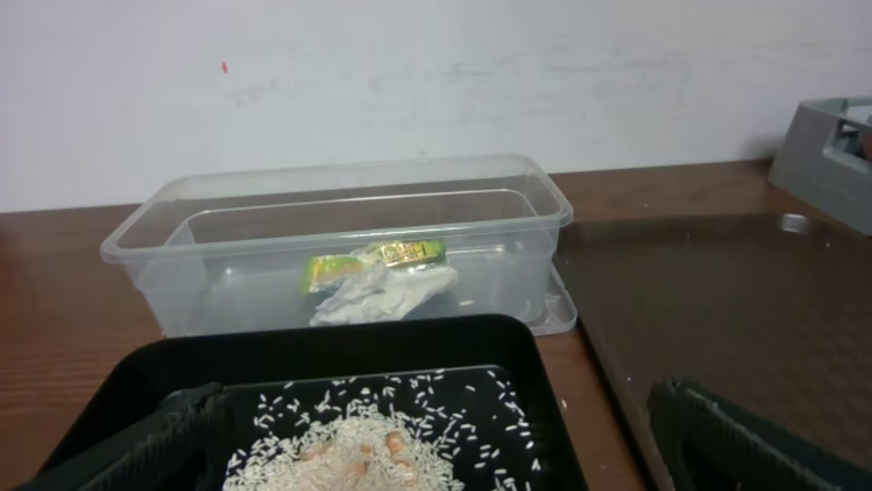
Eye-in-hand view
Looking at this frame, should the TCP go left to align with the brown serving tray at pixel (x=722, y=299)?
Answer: No
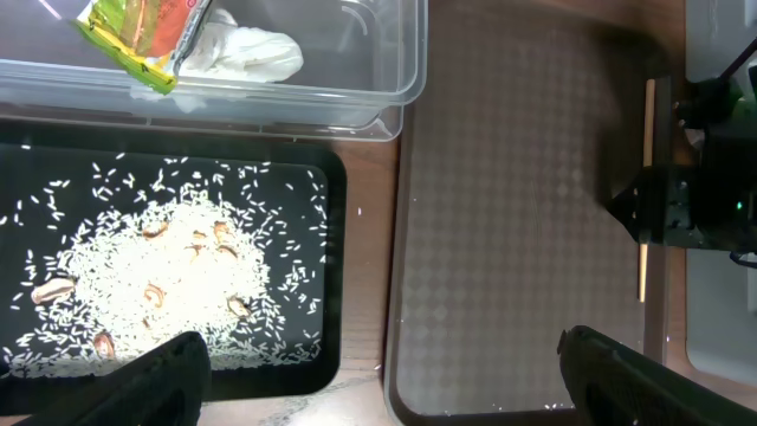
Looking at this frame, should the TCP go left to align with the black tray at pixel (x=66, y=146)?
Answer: Yes
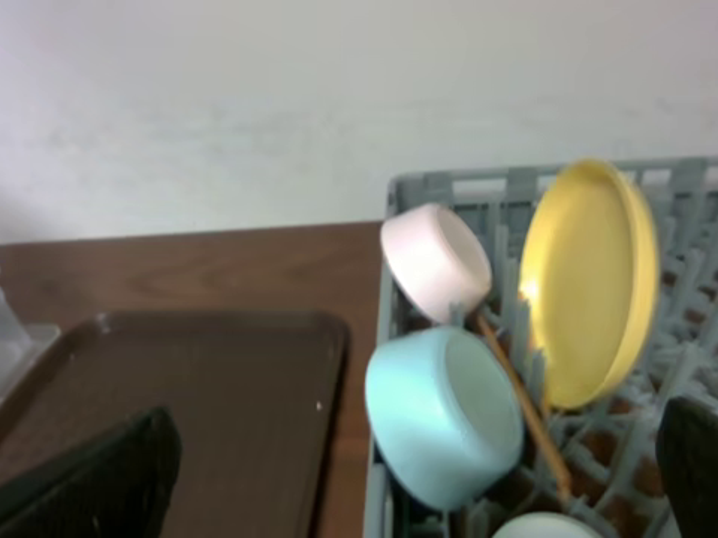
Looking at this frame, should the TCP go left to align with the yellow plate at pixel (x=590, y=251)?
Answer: No
